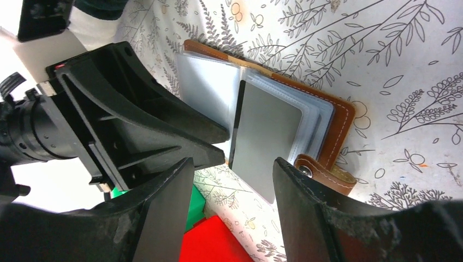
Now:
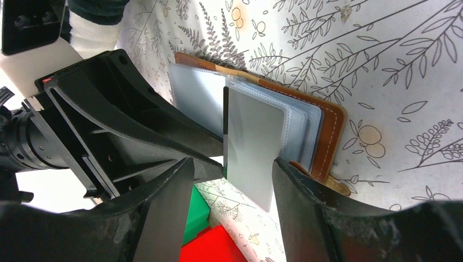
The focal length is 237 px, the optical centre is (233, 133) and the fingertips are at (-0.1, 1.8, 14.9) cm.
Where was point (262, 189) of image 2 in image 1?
[262, 174]
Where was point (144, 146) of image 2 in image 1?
[149, 133]
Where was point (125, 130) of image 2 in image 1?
[133, 117]
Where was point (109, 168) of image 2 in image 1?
[115, 155]
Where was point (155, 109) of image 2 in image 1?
[158, 99]
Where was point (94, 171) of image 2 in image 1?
[100, 158]
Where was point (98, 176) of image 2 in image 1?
[104, 163]
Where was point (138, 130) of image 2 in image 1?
[145, 118]
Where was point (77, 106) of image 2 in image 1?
[88, 92]
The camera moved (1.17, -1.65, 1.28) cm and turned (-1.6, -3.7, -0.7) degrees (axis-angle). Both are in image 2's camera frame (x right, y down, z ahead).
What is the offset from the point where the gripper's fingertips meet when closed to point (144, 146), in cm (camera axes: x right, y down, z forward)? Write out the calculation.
In image 1: (149, 133)
Lens distortion: small
Corrected for the turn = (149, 133) rotated by (1.6, 3.7, 0.7) degrees = (166, 126)
Parallax in x = 166 - 144 = 22 px
Pixels from centre = 166 - 233 = -67 px
Depth = (focal length · move right - pixels from centre · move ahead) / parallax = (237 · 1.17 - (-67) · 1.28) / 22 = (277.29 - (-85.76)) / 22 = 363.05 / 22 = 16.5 cm
Right of the camera = (x - centre x) · depth / focal length = (144 - 233) · 16.5 / 237 = -6.2 cm
Down from the camera = (y - centre y) · depth / focal length = (146 - 133) · 16.5 / 237 = 0.9 cm
From the fingertips = (right, down, depth) - fingertips = (-6.2, 0.9, 16.5) - (-0.1, 1.8, 14.9) = (-6.1, -0.9, 1.6) cm
Between the fingers? no
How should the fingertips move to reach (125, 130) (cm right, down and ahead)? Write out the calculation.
In image 1: (133, 117)
Lens distortion: small
Corrected for the turn = (133, 117) rotated by (1.6, 3.7, 0.7) degrees = (151, 110)
Parallax in x = 151 - 125 = 26 px
Pixels from centre = 151 - 233 = -82 px
Depth = (focal length · move right - pixels from centre · move ahead) / parallax = (237 · 1.17 - (-82) · 1.28) / 26 = (277.29 - (-104.96)) / 26 = 382.25 / 26 = 14.7 cm
Right of the camera = (x - centre x) · depth / focal length = (125 - 233) · 14.7 / 237 = -6.7 cm
Down from the camera = (y - centre y) · depth / focal length = (130 - 133) · 14.7 / 237 = -0.2 cm
From the fingertips = (right, down, depth) - fingertips = (-6.7, -0.2, 14.7) - (-0.1, 1.8, 14.9) = (-6.6, -2.0, -0.2) cm
Between the fingers? no
